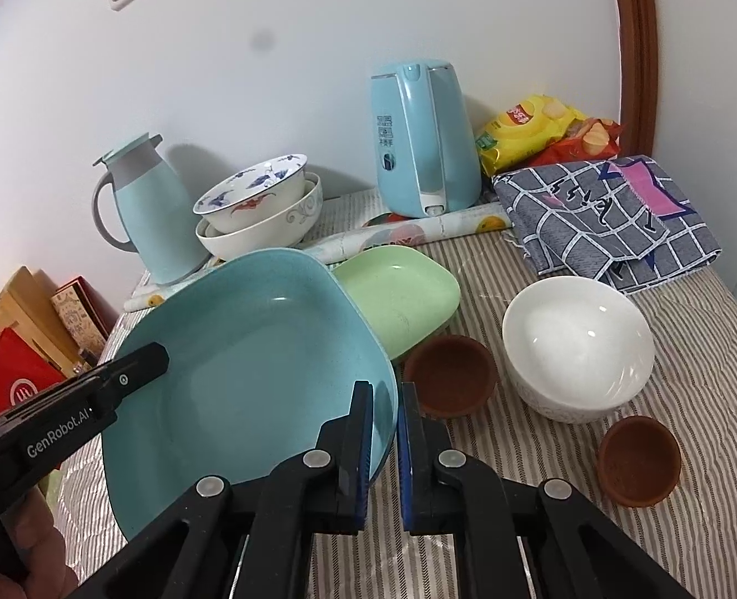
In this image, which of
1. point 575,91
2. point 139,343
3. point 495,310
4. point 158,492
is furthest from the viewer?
point 575,91

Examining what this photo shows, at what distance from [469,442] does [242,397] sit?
0.175 meters

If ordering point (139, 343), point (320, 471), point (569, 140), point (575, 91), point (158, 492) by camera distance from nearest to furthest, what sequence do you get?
point (320, 471) < point (158, 492) < point (139, 343) < point (569, 140) < point (575, 91)

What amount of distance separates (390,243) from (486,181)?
18.8 centimetres

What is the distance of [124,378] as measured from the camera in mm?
132

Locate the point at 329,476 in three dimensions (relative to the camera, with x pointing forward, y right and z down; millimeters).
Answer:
(72, -9, 41)

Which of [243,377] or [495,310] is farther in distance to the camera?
[495,310]

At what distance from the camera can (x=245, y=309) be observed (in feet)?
0.578

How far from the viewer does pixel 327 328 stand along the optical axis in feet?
0.515

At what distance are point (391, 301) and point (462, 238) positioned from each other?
0.424ft

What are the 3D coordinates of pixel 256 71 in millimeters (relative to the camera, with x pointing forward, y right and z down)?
(428, -180, -356)

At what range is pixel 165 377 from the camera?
0.159 metres

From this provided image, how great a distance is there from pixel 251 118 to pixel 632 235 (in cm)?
57.0

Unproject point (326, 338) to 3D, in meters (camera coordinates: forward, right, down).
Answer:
(0.155, -0.019, 0.018)

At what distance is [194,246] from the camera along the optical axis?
50.6 centimetres

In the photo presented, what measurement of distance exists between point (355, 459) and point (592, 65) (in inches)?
27.24

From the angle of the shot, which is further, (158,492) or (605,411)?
(605,411)

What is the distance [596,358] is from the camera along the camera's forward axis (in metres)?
0.237

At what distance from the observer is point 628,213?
31.6 cm

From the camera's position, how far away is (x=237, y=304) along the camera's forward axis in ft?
0.579

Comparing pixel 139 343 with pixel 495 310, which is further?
pixel 495 310

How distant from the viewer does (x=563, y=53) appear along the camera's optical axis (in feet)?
1.308

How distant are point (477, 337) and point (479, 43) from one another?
457 mm
